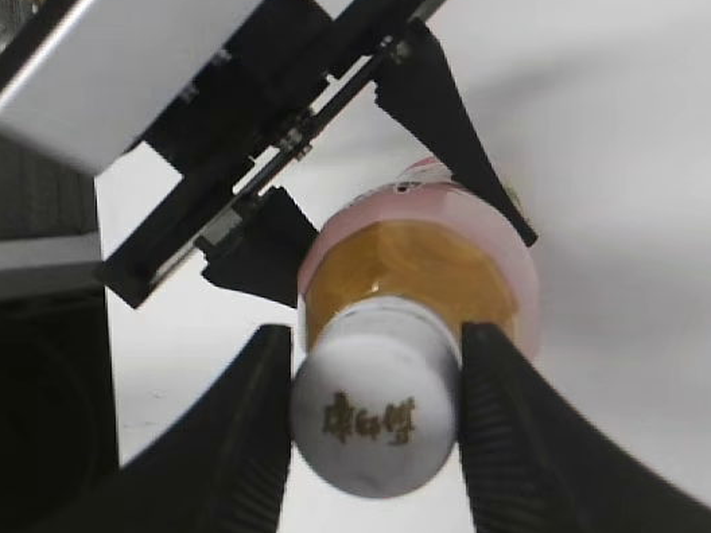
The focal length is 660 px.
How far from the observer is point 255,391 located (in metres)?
0.094

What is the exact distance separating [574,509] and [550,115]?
0.286m

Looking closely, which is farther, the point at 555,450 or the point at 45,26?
the point at 45,26

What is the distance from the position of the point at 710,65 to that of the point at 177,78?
0.936 ft

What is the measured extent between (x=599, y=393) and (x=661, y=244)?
77 millimetres

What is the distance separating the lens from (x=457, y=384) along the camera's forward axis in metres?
0.110

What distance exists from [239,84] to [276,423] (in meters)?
0.101

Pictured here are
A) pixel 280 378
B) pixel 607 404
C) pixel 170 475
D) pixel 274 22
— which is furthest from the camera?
pixel 607 404

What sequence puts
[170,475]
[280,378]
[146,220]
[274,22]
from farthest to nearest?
[146,220] > [274,22] > [280,378] > [170,475]

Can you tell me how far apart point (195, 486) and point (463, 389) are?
0.051 m

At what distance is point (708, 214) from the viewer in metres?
0.307

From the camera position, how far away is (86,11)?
0.368 ft

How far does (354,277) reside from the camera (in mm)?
136

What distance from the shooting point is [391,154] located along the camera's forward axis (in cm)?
33.6

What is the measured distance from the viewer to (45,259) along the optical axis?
724 millimetres

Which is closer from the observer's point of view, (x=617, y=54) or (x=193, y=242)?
(x=193, y=242)

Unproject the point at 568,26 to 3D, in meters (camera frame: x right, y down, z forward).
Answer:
(0.108, -0.122, 0.327)

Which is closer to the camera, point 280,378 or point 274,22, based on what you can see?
point 280,378

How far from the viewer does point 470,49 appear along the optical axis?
1.096 ft

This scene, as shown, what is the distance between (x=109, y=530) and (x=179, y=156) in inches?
5.36

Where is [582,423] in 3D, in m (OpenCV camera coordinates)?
(0.029, 0.020, 0.086)

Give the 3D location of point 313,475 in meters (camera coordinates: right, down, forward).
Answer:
(-0.020, 0.100, 0.323)

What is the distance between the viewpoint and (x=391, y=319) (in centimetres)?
11.0
